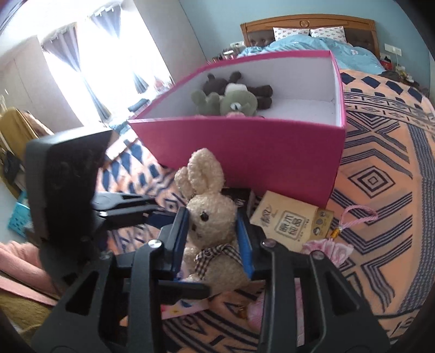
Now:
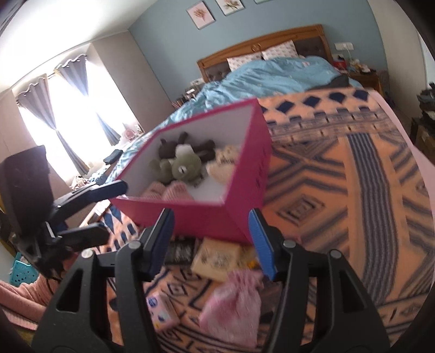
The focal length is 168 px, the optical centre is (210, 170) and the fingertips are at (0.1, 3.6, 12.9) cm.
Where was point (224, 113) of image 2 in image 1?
[292, 59]
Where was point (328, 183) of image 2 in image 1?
[394, 161]
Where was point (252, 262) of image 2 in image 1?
[336, 232]
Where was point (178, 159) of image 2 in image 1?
[230, 95]
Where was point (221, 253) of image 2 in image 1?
[291, 214]
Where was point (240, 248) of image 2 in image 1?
[317, 212]
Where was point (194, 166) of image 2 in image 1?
[250, 106]
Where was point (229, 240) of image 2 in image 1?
[301, 198]
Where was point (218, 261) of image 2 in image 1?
[286, 223]
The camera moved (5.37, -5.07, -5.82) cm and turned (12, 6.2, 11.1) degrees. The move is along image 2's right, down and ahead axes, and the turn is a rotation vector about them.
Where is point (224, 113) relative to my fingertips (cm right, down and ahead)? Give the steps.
Match in image 1: (292, 59)
Lens distortion: too large to triangulate
Depth ~ 33.9 cm
Right of the camera ~ 3.0 cm
Down from the camera ~ -11.9 cm
Offset = (right, down, depth) - fingertips = (3.0, -11.9, 33.9) - (0.1, 3.6, 12.9) = (2.9, -15.5, 21.0) cm
Would the fingertips close on that exact spot? no
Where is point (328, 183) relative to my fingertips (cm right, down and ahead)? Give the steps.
Match in image 1: (394, 161)
Lens distortion: too large to triangulate
Depth ~ 20.7 cm
Right of the camera ~ 17.7 cm
Down from the camera ~ 2.0 cm
Offset = (right, down, depth) - fingertips = (17.7, 2.0, 20.7) - (0.1, 3.6, 12.9) = (17.6, -1.6, 7.8) cm
Would the fingertips close on that exact spot? no
